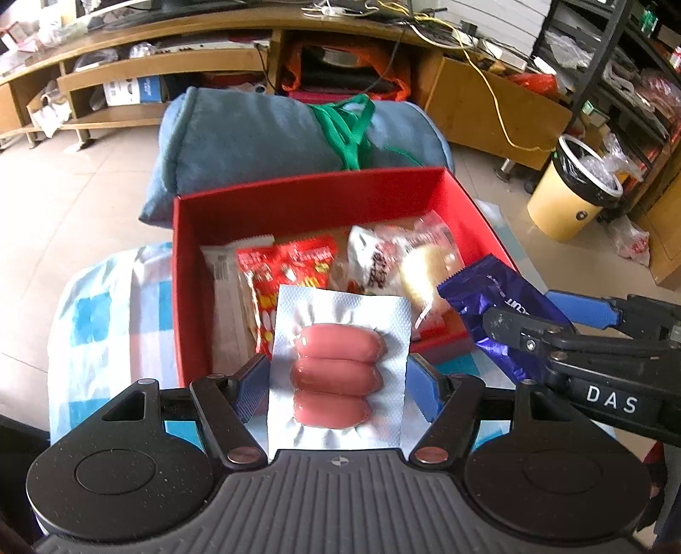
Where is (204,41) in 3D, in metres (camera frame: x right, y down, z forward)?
(-0.341, -0.619, 0.569)

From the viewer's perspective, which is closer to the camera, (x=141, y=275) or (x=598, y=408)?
(x=598, y=408)

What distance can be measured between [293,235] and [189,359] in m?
0.179

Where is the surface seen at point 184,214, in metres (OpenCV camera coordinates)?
(-0.141, -0.067, 0.261)

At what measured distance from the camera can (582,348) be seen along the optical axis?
9.8 cm

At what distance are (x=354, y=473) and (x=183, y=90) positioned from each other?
1082mm

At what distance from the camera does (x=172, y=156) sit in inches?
9.94

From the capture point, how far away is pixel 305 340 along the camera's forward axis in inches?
5.85

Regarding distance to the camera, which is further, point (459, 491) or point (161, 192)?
point (161, 192)

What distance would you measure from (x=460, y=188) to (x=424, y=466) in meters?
0.310

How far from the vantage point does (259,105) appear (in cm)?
33.5

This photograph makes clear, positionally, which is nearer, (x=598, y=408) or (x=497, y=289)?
(x=598, y=408)

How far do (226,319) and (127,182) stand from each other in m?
0.750

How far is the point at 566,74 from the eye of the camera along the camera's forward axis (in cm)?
66.8

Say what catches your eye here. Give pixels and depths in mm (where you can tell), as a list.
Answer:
- clear-wrapped pale round cake (430, 264)
- grey strip pack (224, 298): 256 mm
- red snack bag (290, 273): 230 mm
- sausage pack (339, 371): 142 mm
- red box (187, 273): 241 mm

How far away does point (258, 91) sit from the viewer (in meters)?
0.778

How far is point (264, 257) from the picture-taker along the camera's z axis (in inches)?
9.44

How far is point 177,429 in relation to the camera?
0.702ft
